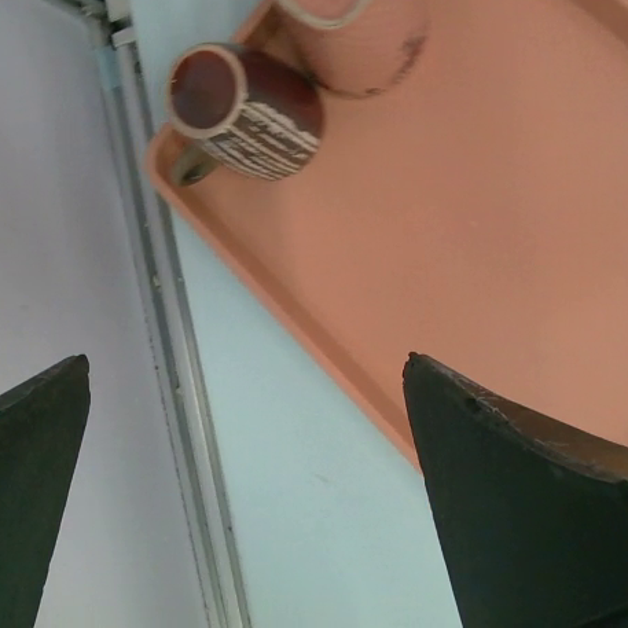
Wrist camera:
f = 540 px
Going sideways, which direction moves the gripper away from the orange tray seen at column 496, row 243: right or left?
a: right b: left
=> b
Would a person carrying the orange tray seen at column 496, row 243 over to the brown mug seen at column 243, row 113 have to move it toward the right or the left side of the photo?
a: right b: left
=> b
To bring the brown mug seen at column 243, row 113 over to the orange tray seen at column 496, row 243, does the robot need to move it down or up in the image?
a: down b: up
=> a
